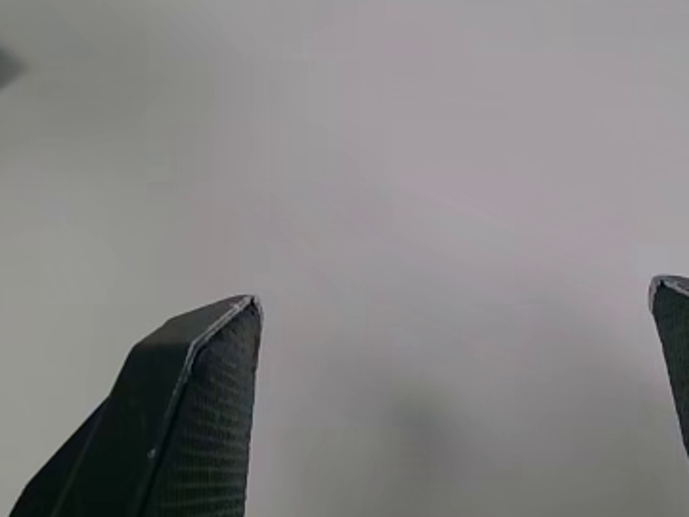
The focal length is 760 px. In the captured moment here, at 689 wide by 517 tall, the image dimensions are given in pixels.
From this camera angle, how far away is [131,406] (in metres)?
0.070

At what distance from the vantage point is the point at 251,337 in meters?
0.098

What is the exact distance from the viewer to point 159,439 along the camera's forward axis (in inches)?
2.61

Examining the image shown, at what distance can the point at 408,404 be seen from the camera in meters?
0.146

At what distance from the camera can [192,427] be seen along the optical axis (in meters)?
0.072

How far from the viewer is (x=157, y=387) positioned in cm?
7.1

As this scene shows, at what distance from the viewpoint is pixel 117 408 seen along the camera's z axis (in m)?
0.069
